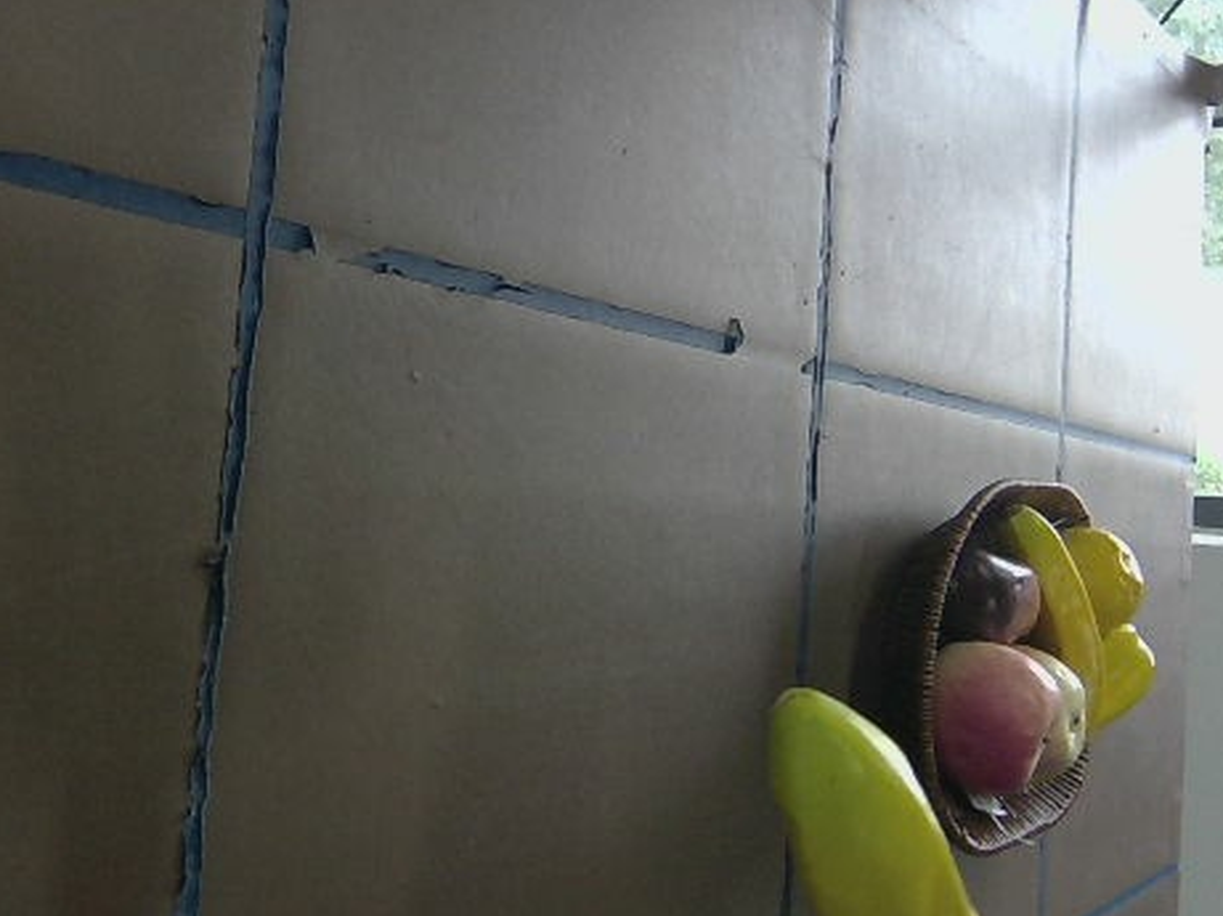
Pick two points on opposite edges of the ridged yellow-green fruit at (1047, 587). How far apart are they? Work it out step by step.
Real span ≈ 13.1 cm
Edge pixels: (1020, 505), (1088, 709)
Span in pixels = √((1088 − 1020)² + (709 − 505)²) = 215 px
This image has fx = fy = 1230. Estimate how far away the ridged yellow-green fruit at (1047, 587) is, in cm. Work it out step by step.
Distance from the camera = focal length × real span ÷ span in pixels = 1230 × 13.1 ÷ 215 = 74.9 cm
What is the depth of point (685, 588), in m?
0.595
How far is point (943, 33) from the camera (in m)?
0.811
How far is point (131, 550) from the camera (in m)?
0.379
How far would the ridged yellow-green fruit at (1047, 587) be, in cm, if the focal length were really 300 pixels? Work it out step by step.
Distance from the camera = focal length × real span ÷ span in pixels = 300 × 13.1 ÷ 215 = 18.3 cm
